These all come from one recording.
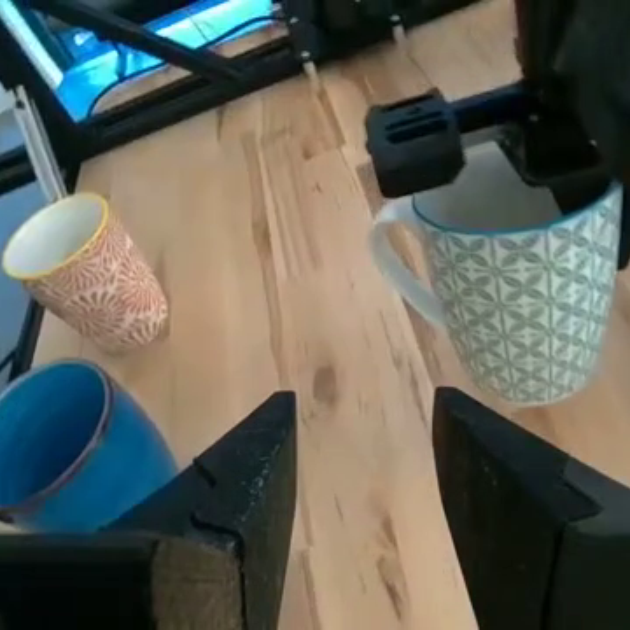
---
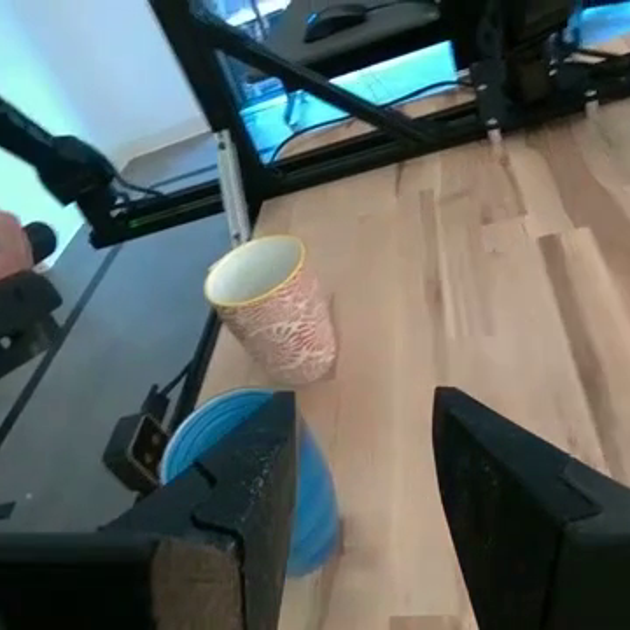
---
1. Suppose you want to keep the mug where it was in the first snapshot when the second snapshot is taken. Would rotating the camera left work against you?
yes
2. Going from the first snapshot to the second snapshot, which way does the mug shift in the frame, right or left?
right
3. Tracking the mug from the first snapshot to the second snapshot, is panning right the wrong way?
no
